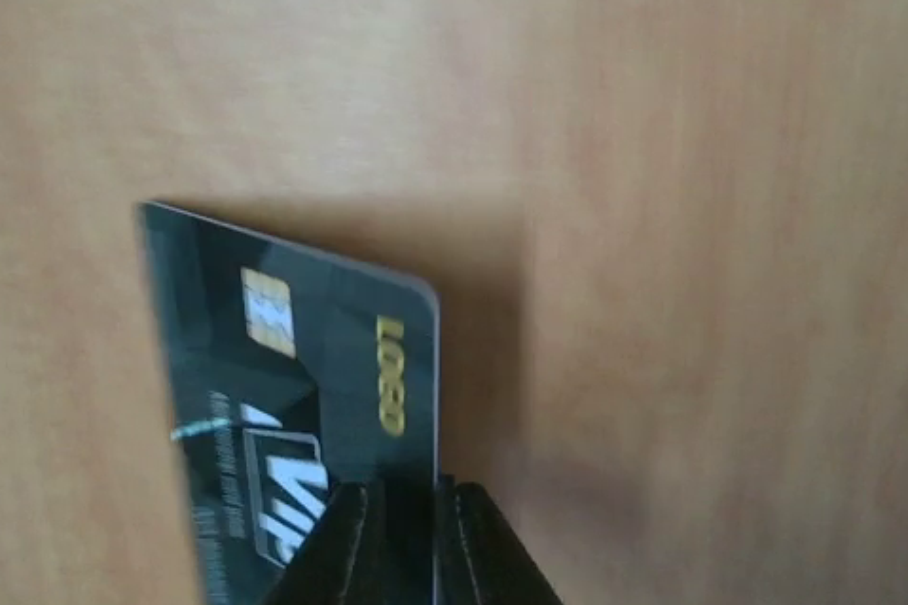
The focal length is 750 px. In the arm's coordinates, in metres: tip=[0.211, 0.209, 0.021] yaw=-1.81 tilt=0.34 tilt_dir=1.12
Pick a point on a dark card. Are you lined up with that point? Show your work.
Dark card: at (300, 348)
Going straight down, the gripper lands at: (418, 506)
Offset right in the picture ~ -0.019 m
Offset up in the picture ~ 0.017 m
Picture right, in the arm's axes = (cos(yaw), sin(yaw)) = (cos(-1.81), sin(-1.81)) = (-0.237, -0.972)
Picture up, in the arm's axes = (-sin(yaw), cos(yaw)) = (0.972, -0.237)
Move = offset right * picture right + offset up * picture up = -0.019 * (-0.237, -0.972) + 0.017 * (0.972, -0.237) = (0.021, 0.014) m
Target = tip + move = (0.211, 0.209) + (0.021, 0.014) = (0.232, 0.223) m
Distance to move = sqrt(0.021**2 + 0.014**2) = 0.025 m
Lined up (within 0.02 m)? 0.025 >= 0.02, so no
